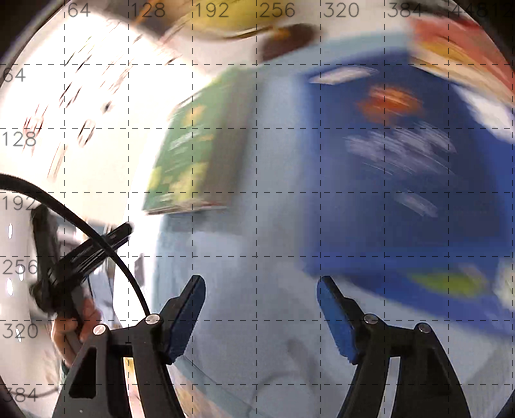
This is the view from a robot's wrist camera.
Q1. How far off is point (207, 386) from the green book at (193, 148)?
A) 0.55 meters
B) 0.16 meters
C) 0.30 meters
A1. C

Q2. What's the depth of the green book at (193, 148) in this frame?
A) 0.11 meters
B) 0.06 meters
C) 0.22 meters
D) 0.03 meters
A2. C

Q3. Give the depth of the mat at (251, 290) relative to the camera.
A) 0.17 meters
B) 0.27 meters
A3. A

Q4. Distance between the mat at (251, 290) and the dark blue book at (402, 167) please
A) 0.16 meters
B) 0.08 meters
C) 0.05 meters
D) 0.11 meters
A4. A

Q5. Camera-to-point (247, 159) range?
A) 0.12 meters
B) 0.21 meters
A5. B

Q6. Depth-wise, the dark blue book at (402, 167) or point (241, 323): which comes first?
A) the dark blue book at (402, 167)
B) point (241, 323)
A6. A

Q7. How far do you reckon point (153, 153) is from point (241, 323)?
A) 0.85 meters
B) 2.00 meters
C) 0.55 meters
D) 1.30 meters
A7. C

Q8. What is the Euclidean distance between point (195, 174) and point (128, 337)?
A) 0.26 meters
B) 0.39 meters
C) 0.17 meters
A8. C

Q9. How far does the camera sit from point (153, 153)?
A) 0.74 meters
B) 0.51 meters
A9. B

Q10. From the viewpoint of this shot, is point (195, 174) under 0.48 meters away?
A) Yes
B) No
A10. A

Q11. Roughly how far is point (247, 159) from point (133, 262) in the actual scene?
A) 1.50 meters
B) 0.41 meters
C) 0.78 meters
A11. B

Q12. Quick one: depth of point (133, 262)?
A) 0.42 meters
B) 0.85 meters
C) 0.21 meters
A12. A

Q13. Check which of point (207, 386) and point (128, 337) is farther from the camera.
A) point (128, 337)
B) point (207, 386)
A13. B

